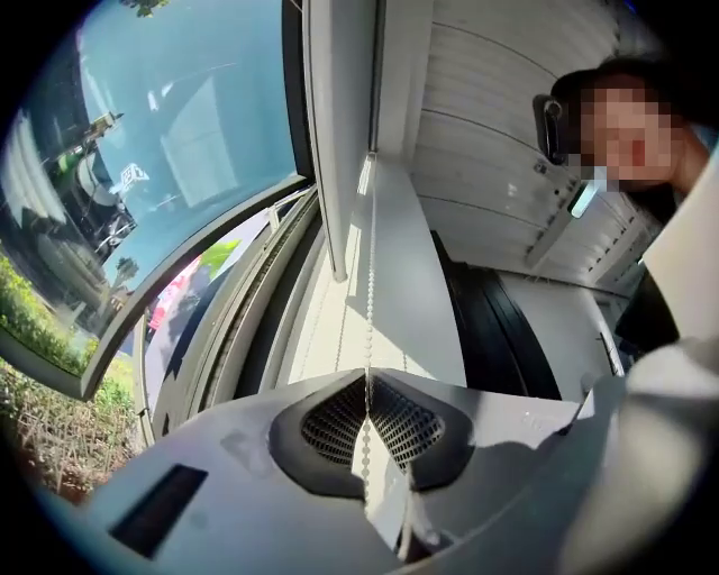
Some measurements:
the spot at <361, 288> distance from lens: 11 inches
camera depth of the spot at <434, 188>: 50 inches
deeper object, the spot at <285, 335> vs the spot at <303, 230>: The spot at <303, 230>
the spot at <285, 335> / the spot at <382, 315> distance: 5 inches
